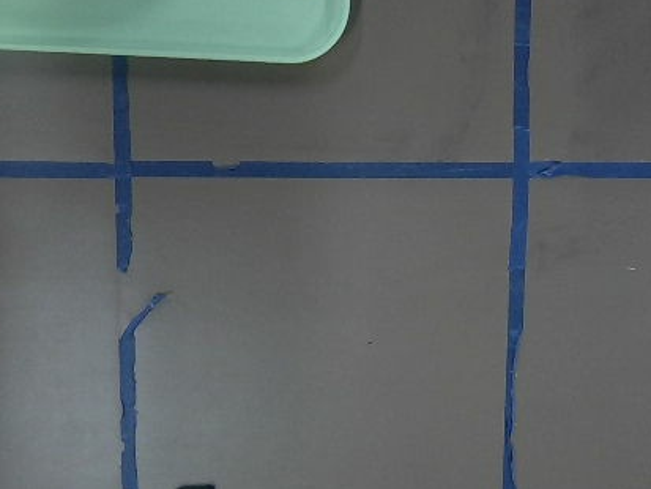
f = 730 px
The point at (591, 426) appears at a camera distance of 18.1 inches.
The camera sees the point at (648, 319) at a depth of 17.8 inches.
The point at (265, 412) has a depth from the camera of 18.4 inches.
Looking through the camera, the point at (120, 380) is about 18.4 inches away.
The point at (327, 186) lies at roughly 17.7 inches from the camera.
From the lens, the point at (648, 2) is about 16.9 inches away.
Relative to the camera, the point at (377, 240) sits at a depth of 17.8 inches.
